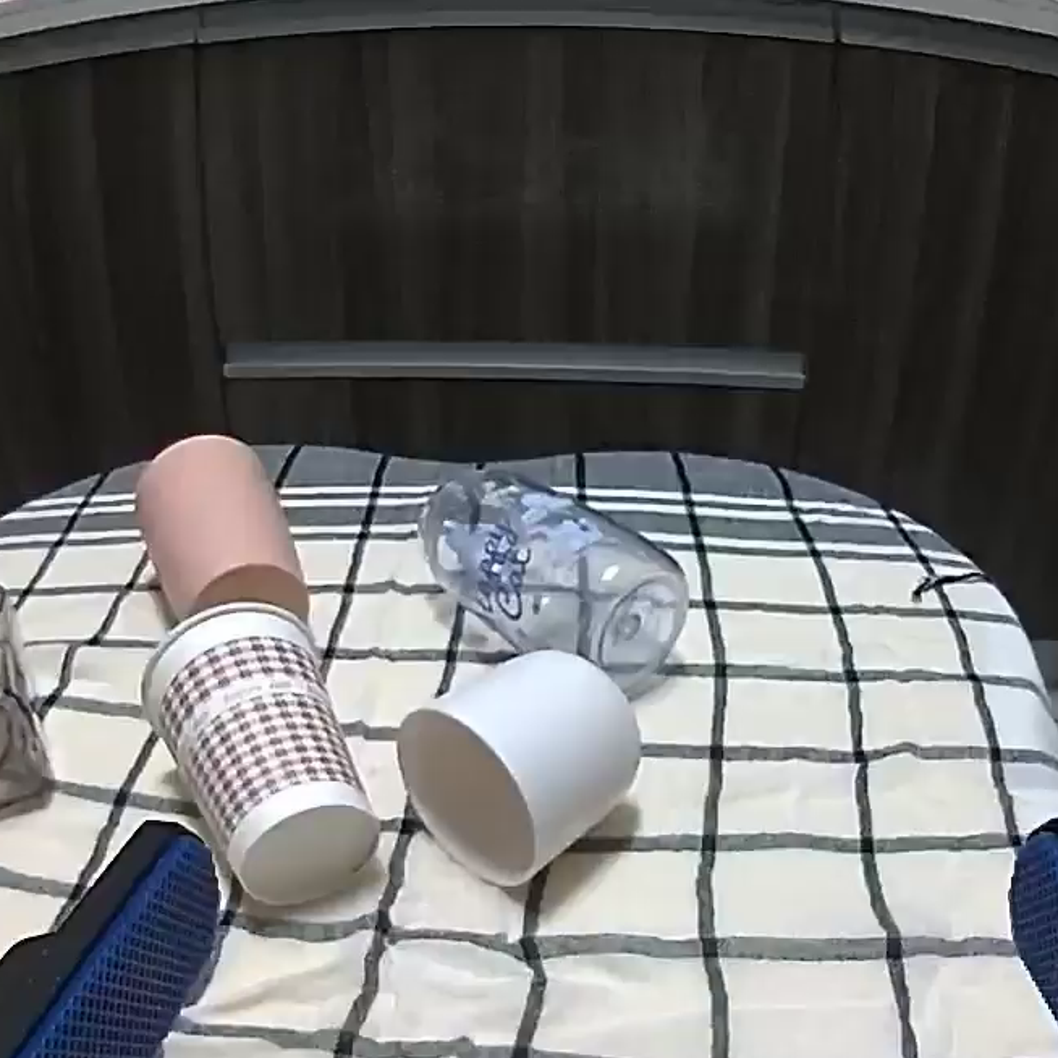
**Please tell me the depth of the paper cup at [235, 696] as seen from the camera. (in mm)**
321 mm

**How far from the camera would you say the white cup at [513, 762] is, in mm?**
303 mm

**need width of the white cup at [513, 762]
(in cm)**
8.4 cm

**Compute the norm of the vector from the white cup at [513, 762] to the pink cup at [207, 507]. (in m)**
0.219 m

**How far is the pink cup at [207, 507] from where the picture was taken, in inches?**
17.0 in

